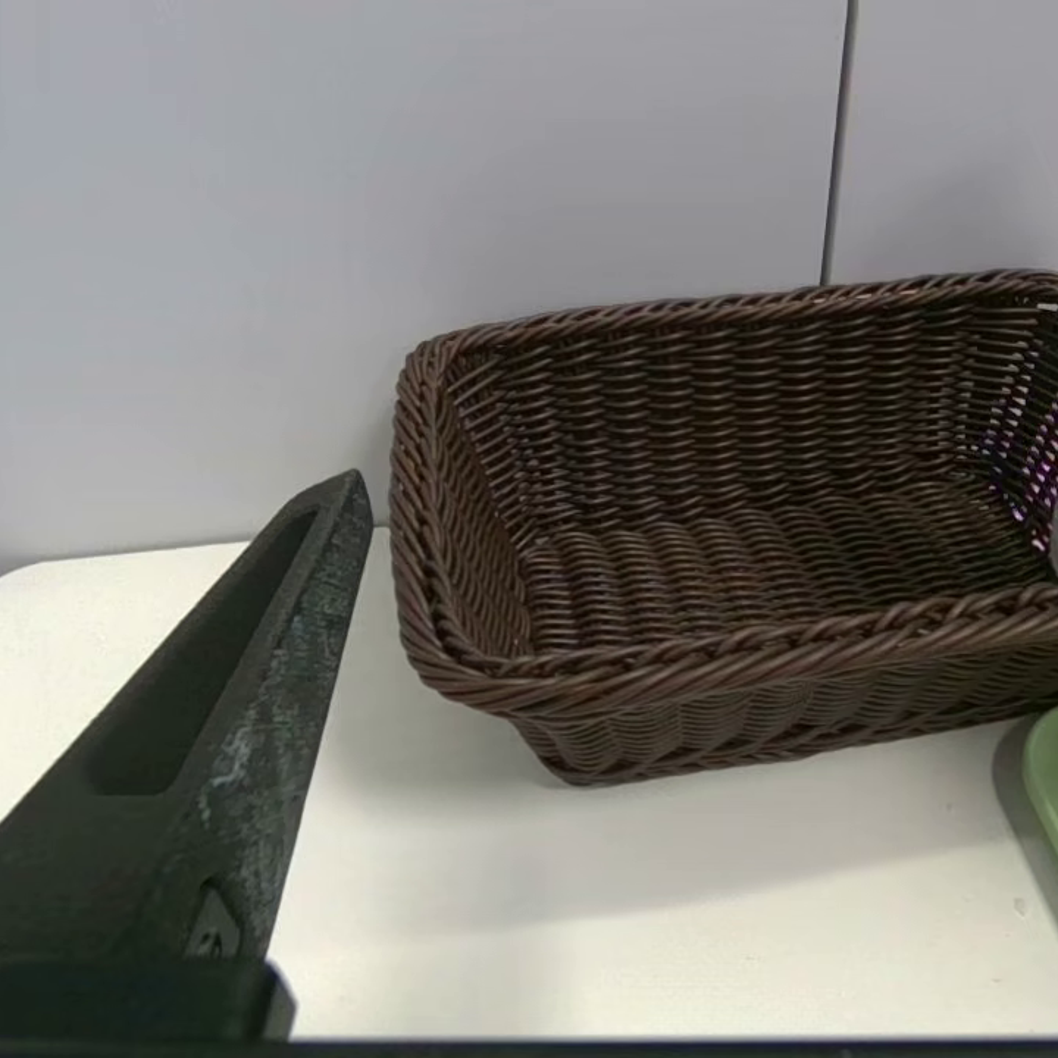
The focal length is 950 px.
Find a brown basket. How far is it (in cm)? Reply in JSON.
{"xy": [736, 689], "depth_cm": 26.7}
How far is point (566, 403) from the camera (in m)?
0.410
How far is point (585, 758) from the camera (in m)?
0.324
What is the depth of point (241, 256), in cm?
37.3
